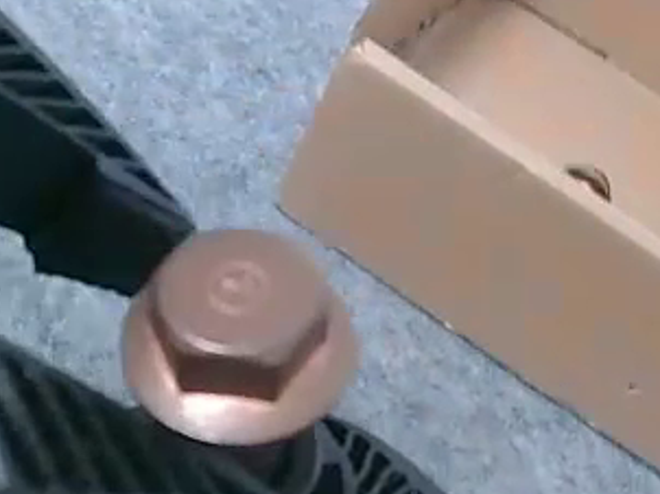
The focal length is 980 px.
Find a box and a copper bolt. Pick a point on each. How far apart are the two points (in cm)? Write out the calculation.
Box: at (617, 154), depth ≈ 38.5 cm
Copper bolt: at (239, 333), depth ≈ 7.5 cm
Offset across the image ≈ 13.6 cm
Depth offset = 38.5 - 7.5 = 31.0 cm
Distance = √(offset across the image² + depth offset²) = √(13.6² + 31.0²) = 33.9 cm
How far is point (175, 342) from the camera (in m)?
0.076
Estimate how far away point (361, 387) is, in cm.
27.7
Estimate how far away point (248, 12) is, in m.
0.359
